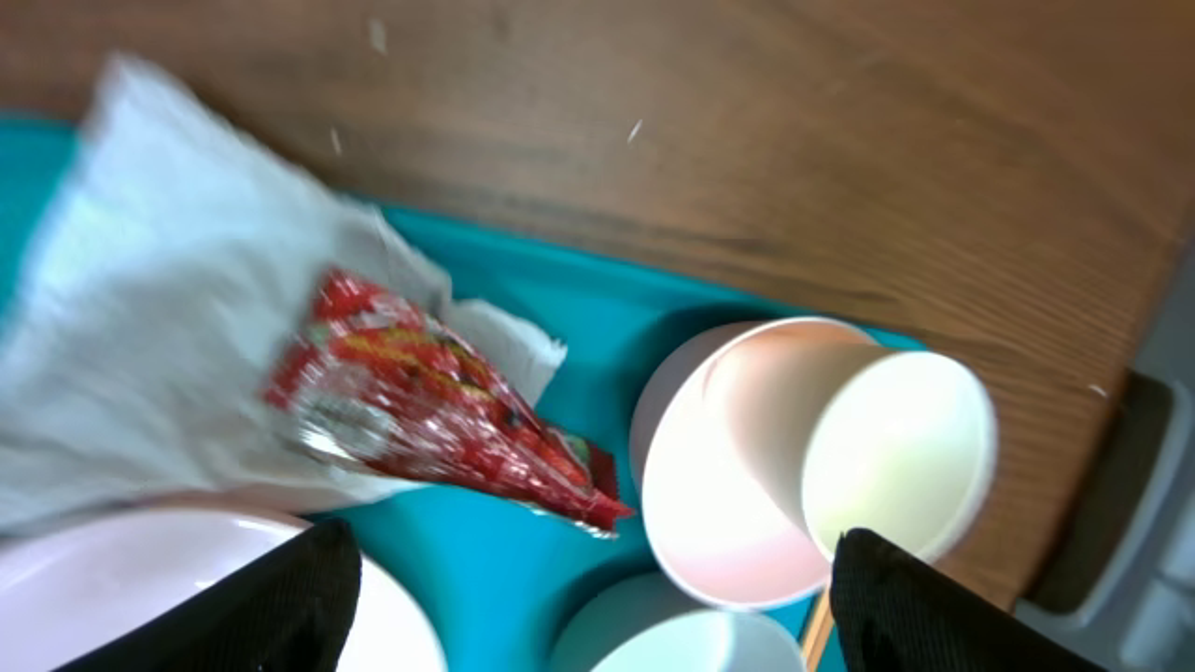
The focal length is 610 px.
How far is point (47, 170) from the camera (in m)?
0.18
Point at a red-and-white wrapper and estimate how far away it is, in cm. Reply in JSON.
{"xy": [439, 400], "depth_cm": 20.1}
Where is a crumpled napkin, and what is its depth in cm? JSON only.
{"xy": [168, 299], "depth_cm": 19.1}
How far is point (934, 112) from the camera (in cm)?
27.3
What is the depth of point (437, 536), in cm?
24.6
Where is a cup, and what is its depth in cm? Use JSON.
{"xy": [900, 458], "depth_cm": 19.3}
